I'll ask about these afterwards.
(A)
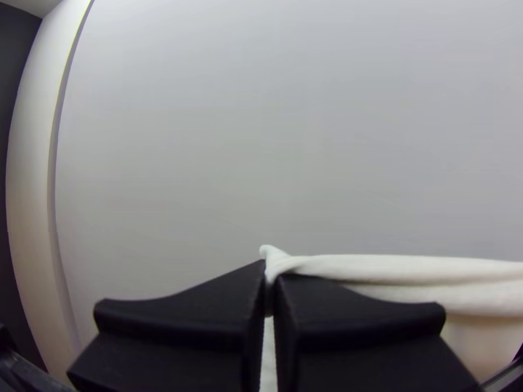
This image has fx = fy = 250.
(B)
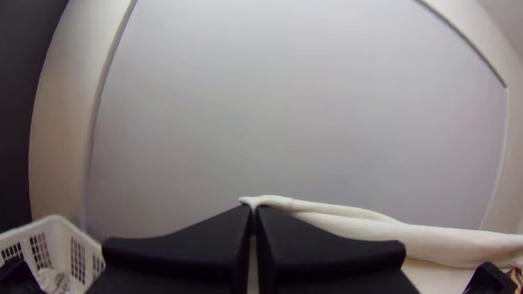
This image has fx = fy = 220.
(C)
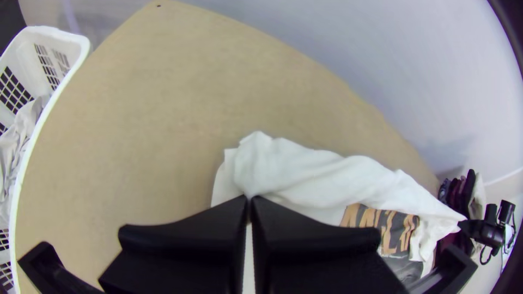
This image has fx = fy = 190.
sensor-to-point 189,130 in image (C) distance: 18.0cm.
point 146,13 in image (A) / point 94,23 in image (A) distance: 24.8cm.
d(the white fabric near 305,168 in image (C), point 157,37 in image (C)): 24.1cm.
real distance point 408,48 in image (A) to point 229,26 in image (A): 28.4cm.
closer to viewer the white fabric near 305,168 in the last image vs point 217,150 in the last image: The white fabric near 305,168 in the last image.
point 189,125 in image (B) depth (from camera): 64.3cm.
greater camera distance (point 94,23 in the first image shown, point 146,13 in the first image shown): Point 94,23 in the first image shown.
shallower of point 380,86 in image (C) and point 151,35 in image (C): Point 151,35 in image (C).
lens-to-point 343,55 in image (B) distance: 60.8cm.
